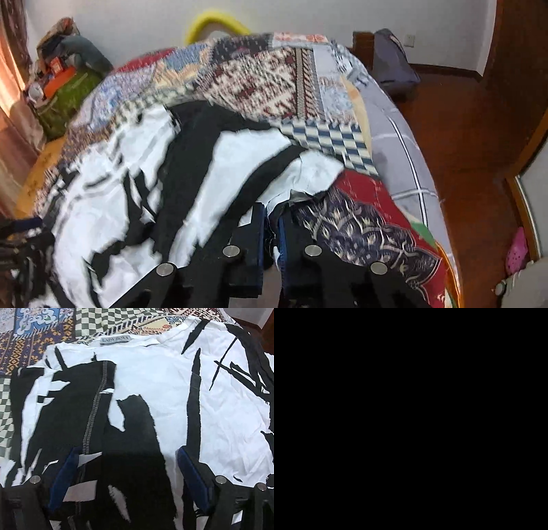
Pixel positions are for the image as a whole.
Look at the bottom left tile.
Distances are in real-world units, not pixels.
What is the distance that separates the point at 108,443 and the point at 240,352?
21.9cm

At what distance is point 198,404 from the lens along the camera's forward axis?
0.458ft

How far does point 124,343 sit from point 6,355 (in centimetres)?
27.1

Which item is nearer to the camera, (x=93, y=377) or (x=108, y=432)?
(x=108, y=432)

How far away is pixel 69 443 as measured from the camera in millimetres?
125

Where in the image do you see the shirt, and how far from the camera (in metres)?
(165, 401), 0.141 metres

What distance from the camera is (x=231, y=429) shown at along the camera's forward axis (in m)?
0.13

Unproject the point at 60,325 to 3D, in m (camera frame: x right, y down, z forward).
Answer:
(-0.163, -0.200, 0.263)

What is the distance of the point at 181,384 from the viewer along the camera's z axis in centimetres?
15.0

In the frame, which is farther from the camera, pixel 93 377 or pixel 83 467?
pixel 93 377

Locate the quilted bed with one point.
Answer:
[117,312]

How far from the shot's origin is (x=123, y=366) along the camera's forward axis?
0.542ft

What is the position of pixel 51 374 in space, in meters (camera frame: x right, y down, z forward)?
(-0.104, -0.054, 0.168)

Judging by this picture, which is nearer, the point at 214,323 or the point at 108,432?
the point at 108,432

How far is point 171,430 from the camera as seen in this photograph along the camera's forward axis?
0.13 meters

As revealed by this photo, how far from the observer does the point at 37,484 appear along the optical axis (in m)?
0.06

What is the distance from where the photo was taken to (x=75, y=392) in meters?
0.15

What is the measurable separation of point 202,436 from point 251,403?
85 millimetres

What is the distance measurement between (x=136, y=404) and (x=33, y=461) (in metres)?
0.11
